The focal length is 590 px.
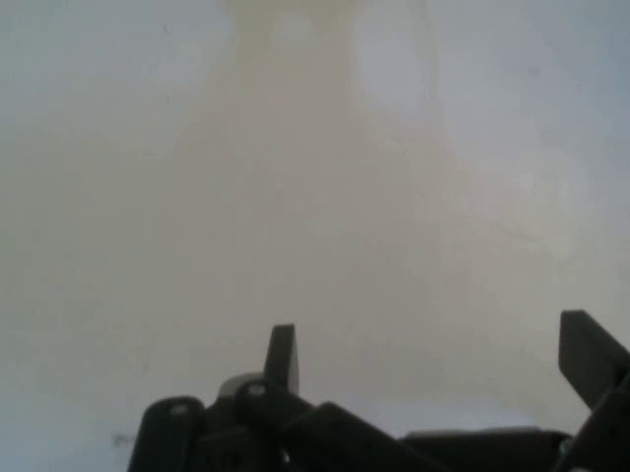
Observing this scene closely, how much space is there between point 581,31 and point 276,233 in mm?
248

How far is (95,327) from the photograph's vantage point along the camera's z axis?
0.369m

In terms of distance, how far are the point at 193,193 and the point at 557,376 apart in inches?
10.01

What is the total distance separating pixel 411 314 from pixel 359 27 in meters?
0.196

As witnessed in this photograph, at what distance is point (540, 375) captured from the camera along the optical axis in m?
0.367

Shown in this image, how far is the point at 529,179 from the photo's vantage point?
389mm

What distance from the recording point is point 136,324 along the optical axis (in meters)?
0.369

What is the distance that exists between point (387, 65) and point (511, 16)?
0.092 meters

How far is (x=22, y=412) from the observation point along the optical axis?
1.179ft

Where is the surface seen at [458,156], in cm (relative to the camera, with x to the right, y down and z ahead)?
(9.3, -5.2, 39.1)

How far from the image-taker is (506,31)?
1.335 feet

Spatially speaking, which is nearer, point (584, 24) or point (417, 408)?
point (417, 408)

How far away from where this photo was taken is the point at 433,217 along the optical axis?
0.383 metres

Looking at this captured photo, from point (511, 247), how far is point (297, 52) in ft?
0.625

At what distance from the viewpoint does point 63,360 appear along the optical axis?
0.365 m

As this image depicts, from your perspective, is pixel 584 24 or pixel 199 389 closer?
pixel 199 389

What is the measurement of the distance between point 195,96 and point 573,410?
0.310 metres

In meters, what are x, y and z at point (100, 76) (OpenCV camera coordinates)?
(-0.142, -0.106, 0.397)

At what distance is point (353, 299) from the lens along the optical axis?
374mm

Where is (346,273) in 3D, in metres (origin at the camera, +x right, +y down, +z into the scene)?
(0.020, 0.025, 0.376)
